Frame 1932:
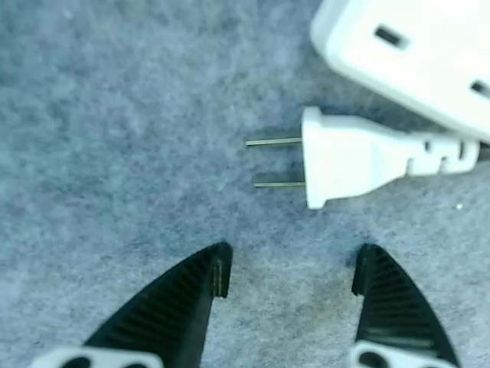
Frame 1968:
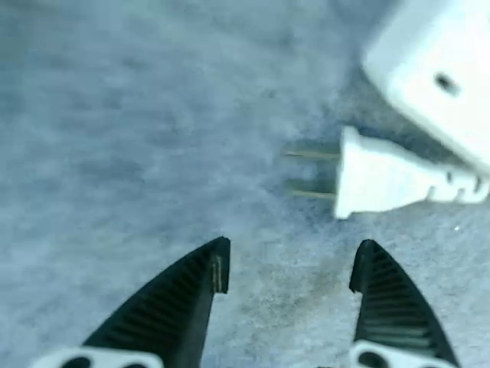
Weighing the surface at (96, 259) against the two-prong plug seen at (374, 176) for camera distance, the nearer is the two-prong plug seen at (374, 176).
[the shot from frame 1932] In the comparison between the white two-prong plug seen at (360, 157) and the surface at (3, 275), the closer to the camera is the white two-prong plug seen at (360, 157).
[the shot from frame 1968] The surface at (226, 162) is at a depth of 11 centimeters.
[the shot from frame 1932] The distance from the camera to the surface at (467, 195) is 12 centimeters.
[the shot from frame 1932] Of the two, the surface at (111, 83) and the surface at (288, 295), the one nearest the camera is the surface at (111, 83).
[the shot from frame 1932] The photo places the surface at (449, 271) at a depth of 13 centimeters.
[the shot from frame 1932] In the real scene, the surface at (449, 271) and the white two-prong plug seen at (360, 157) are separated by 8 centimeters, point to point.
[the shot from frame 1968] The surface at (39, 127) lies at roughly 10 centimeters from the camera.
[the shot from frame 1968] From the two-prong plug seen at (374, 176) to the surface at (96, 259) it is 11 centimeters.
